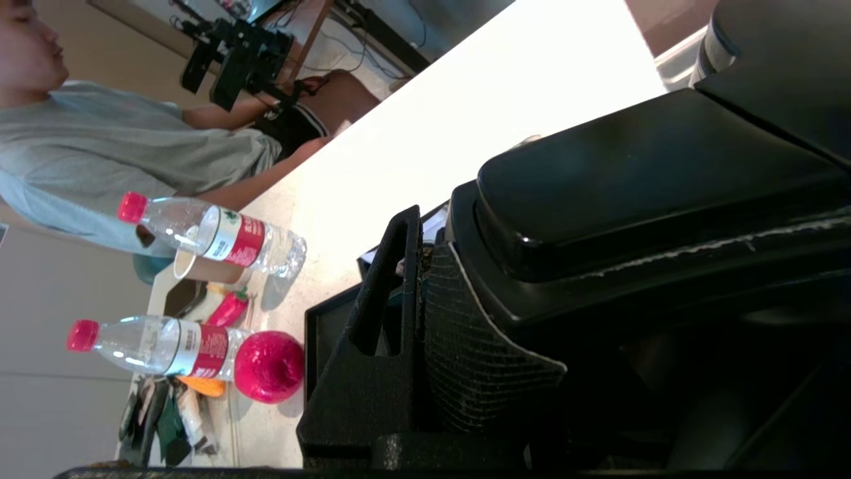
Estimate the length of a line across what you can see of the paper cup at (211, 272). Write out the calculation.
Actual span ≈ 9.7 cm
Edges: (173, 262), (239, 280)
Span in pixels = √((239 - 173)² + (280 - 262)²) = 68 px
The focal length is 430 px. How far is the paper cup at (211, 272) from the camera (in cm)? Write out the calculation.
Depth = focal length · actual span / span in pixels = 430 · 9.7 / 68 = 61.3 cm
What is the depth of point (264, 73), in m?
1.019
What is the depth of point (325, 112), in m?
1.185
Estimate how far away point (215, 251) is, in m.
0.510
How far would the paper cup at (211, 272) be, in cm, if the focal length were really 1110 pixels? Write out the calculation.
Depth = focal length · actual span / span in pixels = 1110 · 9.7 / 68 = 158.3 cm
